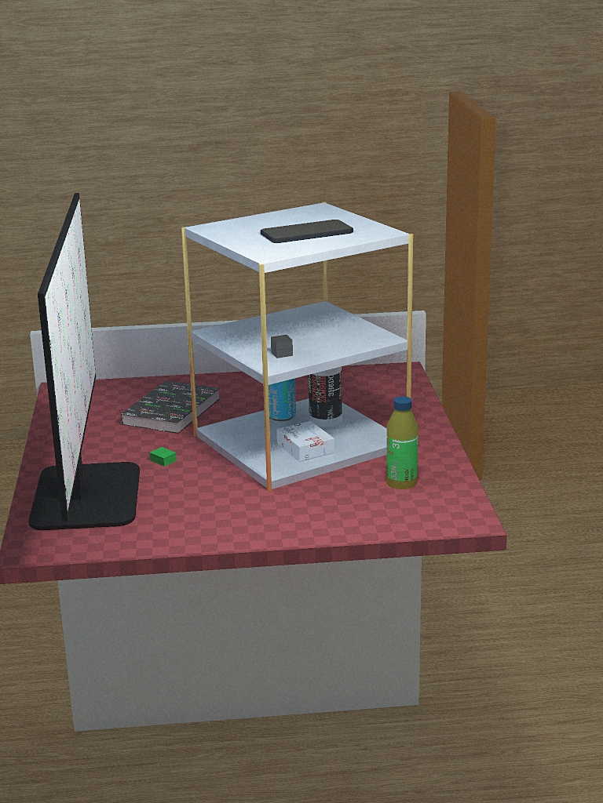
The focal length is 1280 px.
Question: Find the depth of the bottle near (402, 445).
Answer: 2.10 m

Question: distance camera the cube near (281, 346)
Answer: 2.13 m

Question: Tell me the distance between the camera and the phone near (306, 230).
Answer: 2.13 m

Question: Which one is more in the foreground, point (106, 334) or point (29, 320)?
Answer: point (106, 334)

